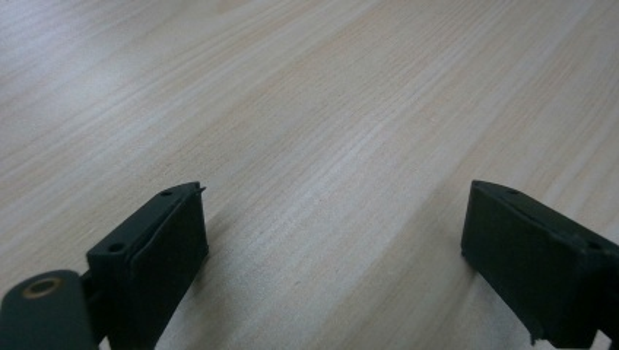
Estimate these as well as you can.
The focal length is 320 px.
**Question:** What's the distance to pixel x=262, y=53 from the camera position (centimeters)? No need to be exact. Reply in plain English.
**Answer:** Pixel x=262, y=53 has a depth from the camera of 15cm.

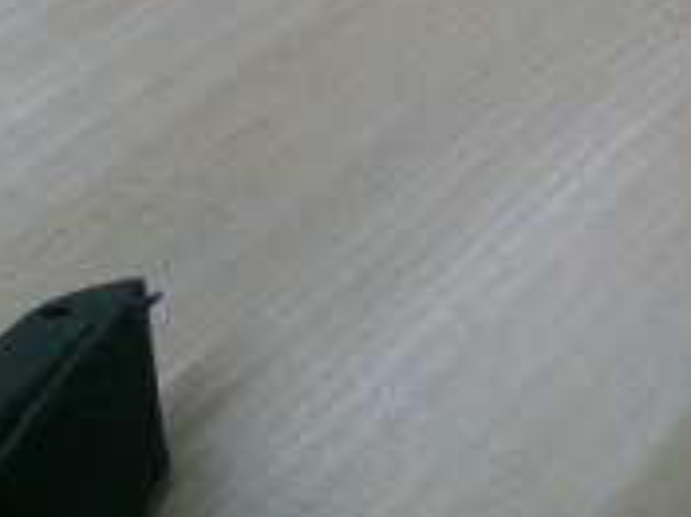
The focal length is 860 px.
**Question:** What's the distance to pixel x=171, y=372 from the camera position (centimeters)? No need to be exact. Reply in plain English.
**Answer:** Pixel x=171, y=372 has a depth from the camera of 11cm.

